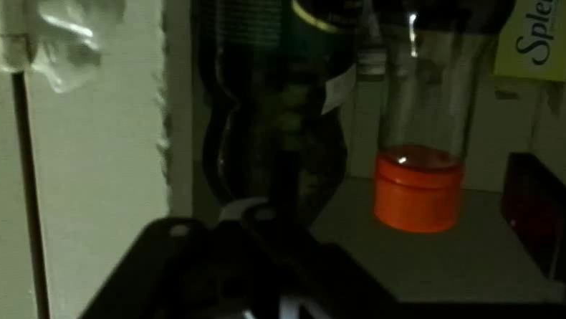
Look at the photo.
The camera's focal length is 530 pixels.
Operator: Give the depth of the Splenda box at pixel <539, 6> relative to the camera.
Robot: 34.5 cm
Operator: Give the depth of the dark oil bottle at pixel <271, 34> relative to the camera.
Robot: 19.0 cm
Operator: Give the depth of the orange-red cap at pixel <420, 193> relative to the camera.
Robot: 18.1 cm
Operator: Give the depth of the spot at <39, 29> relative to the camera.
Robot: 15.2 cm
Operator: Give the depth of the spot at <77, 149> relative to the camera.
Robot: 16.5 cm
Operator: Give the depth of the spot at <509, 28> relative to the camera.
Robot: 35.1 cm
Operator: Judge whether the spot at <527, 43> lies more than 23 cm away from the camera.
Robot: Yes
Operator: how far away is the spot at <421, 178> from the camera in this shot
Robot: 18.0 cm
